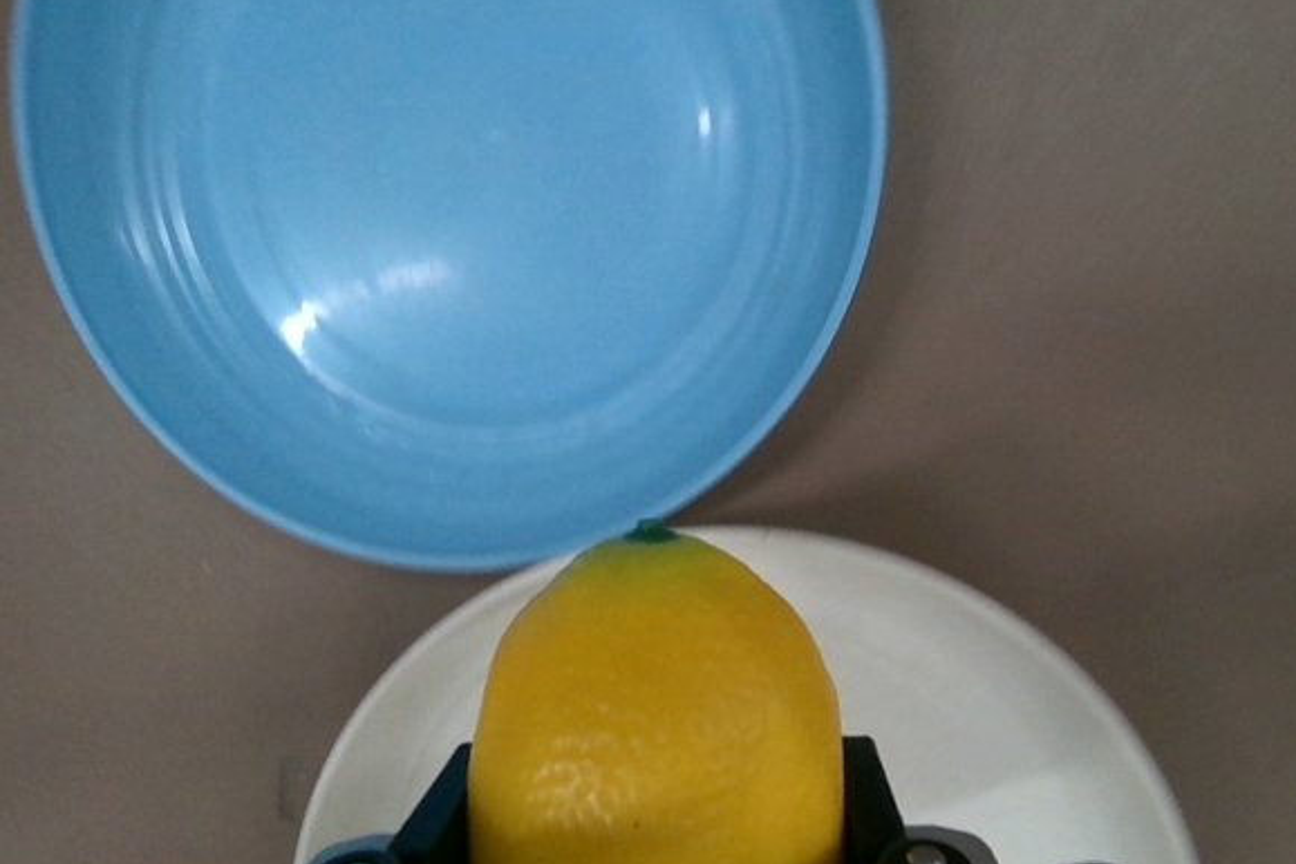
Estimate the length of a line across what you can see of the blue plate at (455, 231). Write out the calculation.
Actual size ≈ 18.8 cm
Edges: (43, 245), (867, 245)
Size in pixels = 867 - 43 = 824 px
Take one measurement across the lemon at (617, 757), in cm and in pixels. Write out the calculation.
Actual size ≈ 5.3 cm
Edges: (473, 757), (840, 757)
Size in pixels = 840 - 473 = 367 px
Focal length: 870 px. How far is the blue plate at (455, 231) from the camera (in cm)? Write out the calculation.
Depth = focal length × actual size / size in pixels = 870 × 18.8 / 824 = 19.8 cm
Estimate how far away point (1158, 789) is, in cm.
19.2
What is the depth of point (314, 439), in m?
0.213
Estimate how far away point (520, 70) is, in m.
0.205
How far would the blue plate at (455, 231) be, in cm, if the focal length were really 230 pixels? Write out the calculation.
Depth = focal length × actual size / size in pixels = 230 × 18.8 / 824 = 5.2 cm
